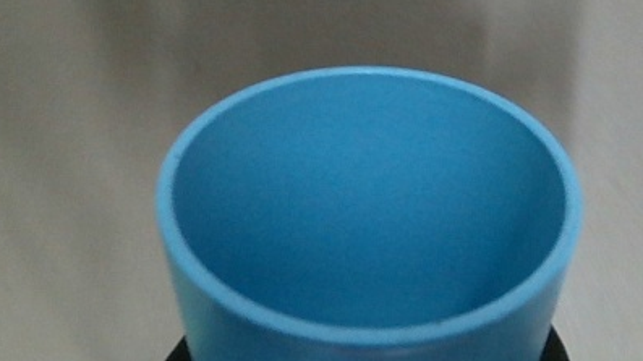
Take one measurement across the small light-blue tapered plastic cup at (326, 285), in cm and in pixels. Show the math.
True size ≈ 6.3 cm
Edges: (175, 285), (559, 285)
Apparent size = 559 - 175 = 384 px
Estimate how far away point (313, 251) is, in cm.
15.5
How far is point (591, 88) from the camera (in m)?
0.18
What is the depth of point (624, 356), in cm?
20.1
